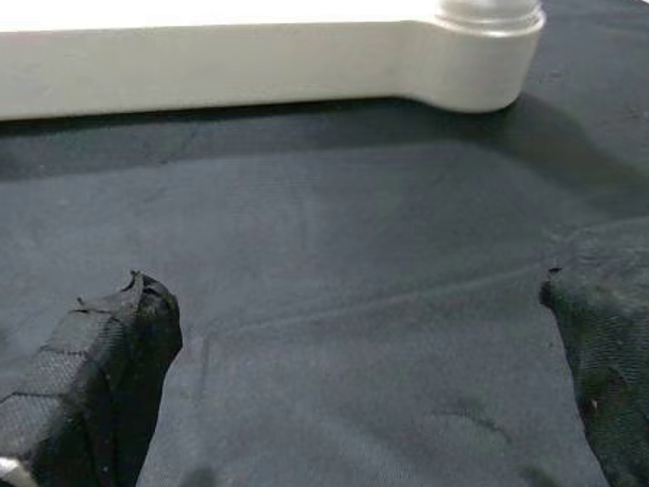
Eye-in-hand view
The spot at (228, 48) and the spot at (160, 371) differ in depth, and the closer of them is the spot at (160, 371).
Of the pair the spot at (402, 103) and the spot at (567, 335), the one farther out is the spot at (402, 103).
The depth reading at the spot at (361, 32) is 26.1 cm.
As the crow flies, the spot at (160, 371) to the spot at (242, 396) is 6.6 cm.
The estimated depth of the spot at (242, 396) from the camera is 15.6 cm.
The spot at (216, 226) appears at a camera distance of 20.9 cm.
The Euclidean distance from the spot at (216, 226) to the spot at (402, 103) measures 12.8 cm.
